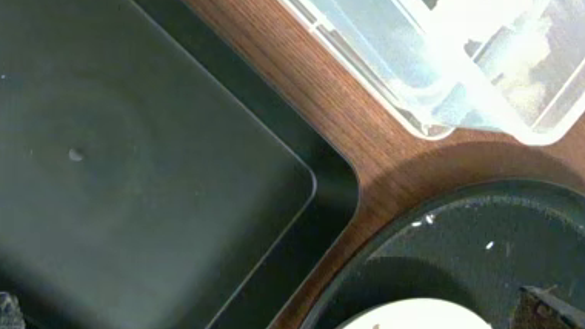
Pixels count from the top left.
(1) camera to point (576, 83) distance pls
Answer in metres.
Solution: Estimated at 0.264 metres.
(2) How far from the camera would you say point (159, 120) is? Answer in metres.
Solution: Estimated at 0.284 metres.
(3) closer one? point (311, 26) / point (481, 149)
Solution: That's point (311, 26).
